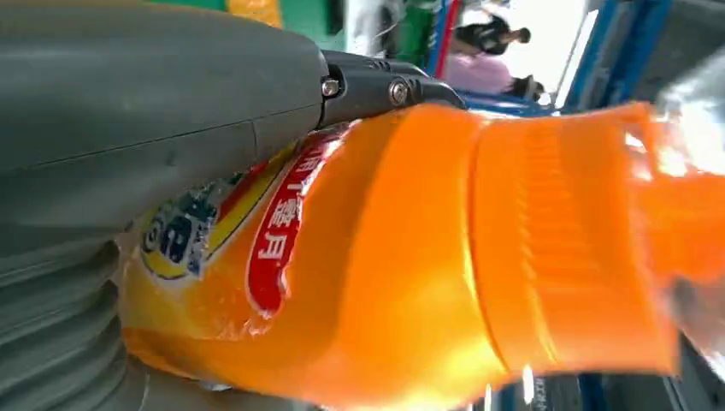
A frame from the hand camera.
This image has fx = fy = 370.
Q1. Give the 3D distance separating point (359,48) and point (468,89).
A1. 6.5 ft

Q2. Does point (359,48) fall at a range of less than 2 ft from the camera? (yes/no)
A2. no

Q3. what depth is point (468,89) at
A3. 8.9 ft

